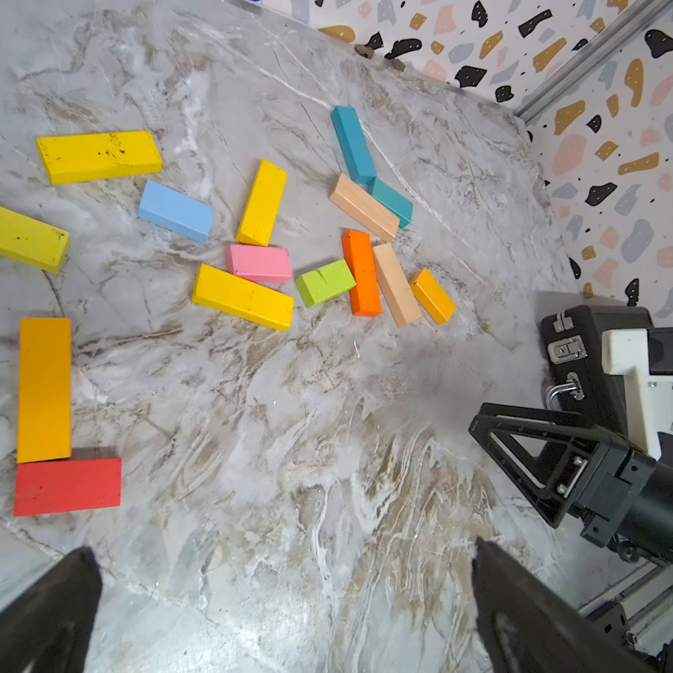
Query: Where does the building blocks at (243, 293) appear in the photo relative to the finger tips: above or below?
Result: In the photo, the building blocks at (243, 293) is above the finger tips.
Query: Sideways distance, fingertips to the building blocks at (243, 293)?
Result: The sideways correction needed to align the end effector with the building blocks at (243, 293) is 3.6 cm left.
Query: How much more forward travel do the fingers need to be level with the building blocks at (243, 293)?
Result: Ignoring sideways offset, the building blocks at (243, 293) is ahead of the fingertips along the approach axis by 25.8 cm.
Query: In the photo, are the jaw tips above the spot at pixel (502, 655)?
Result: Yes.
